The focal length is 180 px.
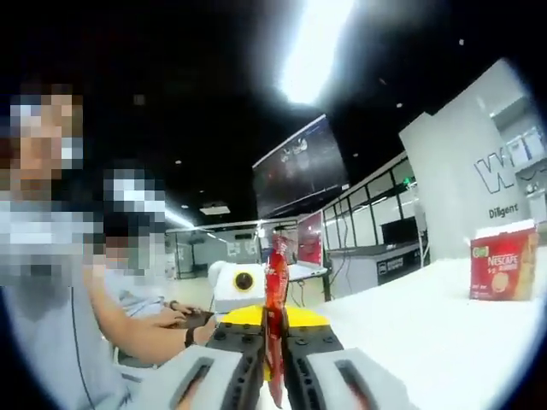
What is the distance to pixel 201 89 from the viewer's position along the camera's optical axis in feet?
4.830

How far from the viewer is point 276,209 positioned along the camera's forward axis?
92.9 centimetres

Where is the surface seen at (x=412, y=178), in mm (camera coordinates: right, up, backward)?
(2766, 878, -2796)

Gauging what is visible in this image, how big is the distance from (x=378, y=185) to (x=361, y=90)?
2873mm

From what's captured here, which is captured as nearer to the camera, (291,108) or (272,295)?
(272,295)

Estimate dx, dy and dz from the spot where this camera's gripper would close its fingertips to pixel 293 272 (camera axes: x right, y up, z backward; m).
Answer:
(0.070, -0.170, -0.654)

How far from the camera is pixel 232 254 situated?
4.863 m

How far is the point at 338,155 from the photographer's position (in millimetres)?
630

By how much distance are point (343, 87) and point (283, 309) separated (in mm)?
2306

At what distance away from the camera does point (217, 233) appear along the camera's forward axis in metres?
4.887

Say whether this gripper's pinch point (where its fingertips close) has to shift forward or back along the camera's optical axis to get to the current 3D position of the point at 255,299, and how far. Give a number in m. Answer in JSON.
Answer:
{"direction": "forward", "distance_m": 0.082}

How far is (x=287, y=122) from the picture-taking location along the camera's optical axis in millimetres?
2224

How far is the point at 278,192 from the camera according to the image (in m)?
0.913

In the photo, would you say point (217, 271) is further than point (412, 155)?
No

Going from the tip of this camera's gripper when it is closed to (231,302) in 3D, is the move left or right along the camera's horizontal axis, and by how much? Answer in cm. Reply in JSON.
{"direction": "left", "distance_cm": 6.6}

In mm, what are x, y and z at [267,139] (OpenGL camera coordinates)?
(-113, 1266, -2588)

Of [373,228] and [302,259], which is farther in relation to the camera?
[373,228]

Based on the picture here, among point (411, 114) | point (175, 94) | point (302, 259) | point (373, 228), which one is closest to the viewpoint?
point (302, 259)

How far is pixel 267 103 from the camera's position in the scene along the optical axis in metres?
1.856

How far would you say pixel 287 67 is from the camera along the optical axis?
133.7 centimetres

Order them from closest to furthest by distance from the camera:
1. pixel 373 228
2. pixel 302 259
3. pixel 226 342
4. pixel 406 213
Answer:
pixel 226 342 < pixel 302 259 < pixel 406 213 < pixel 373 228

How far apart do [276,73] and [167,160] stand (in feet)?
7.515

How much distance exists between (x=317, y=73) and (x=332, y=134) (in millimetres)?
1230

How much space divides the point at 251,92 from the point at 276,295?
86.19 inches

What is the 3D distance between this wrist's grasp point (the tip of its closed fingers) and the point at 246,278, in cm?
10.5

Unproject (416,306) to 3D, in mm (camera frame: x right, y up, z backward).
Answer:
(421, -253, -369)

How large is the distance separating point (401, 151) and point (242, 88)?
3.228 meters
